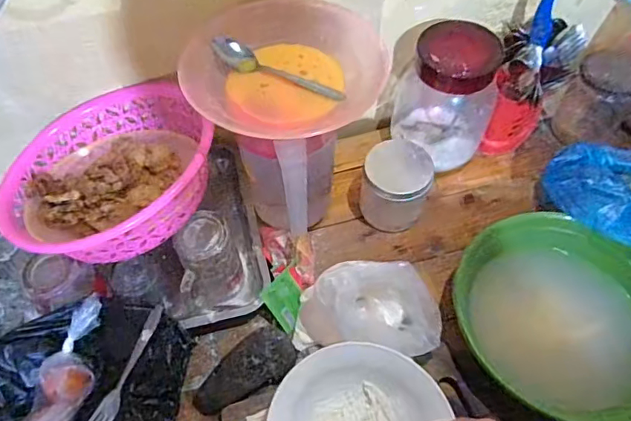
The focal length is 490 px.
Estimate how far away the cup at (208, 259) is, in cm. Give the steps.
Edges: (192, 217), (229, 305)
Actual span ≈ 12.0 cm
Span in the image = sqrt((229 - 192)^2 + (305 - 217)^2) = 95 px
Depth = focal length * actual span / span in the image = 490 * 12.0 / 95 = 61.9 cm
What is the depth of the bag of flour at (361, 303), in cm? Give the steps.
Edges: (301, 297), (441, 315)
Actual span ≈ 16.6 cm
Span in the image = sqrt((441 - 301)^2 + (315 - 297)^2) = 141 px
Depth = focal length * actual span / span in the image = 490 * 16.6 / 141 = 57.7 cm
